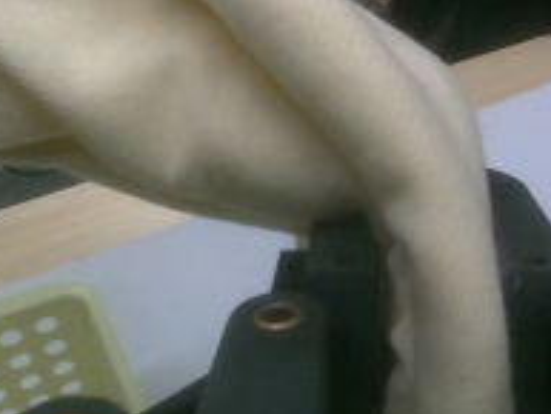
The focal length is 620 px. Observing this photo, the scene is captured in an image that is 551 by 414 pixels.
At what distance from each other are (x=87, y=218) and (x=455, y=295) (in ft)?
1.41

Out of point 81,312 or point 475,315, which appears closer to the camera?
point 475,315

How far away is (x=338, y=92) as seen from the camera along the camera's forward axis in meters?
0.08

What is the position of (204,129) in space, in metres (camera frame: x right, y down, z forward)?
(-0.010, -0.011, 0.090)

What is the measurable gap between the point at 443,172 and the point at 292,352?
0.03 m

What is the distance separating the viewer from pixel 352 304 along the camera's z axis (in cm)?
7.8

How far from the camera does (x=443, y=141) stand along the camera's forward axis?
80mm

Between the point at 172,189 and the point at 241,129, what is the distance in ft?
0.05

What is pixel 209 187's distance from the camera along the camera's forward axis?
3.69 inches

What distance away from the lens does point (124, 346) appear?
37.0cm

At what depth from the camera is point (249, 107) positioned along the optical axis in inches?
3.47

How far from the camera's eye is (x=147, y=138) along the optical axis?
0.294 ft

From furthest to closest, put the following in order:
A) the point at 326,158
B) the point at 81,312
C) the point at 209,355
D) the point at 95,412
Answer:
the point at 209,355
the point at 81,312
the point at 326,158
the point at 95,412

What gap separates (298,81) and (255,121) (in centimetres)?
1.1

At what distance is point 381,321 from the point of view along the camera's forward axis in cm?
8.0

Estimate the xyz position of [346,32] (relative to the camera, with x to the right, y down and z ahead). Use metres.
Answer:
(0.009, -0.022, 0.078)

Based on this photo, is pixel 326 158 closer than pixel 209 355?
Yes

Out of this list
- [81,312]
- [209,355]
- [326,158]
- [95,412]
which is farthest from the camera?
[209,355]

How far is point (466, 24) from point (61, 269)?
1.35m

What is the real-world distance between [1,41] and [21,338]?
0.23m

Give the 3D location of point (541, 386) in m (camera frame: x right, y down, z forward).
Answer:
(0.034, 0.023, 0.076)

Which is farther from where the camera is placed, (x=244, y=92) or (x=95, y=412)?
(x=244, y=92)

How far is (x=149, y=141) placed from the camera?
3.54 inches
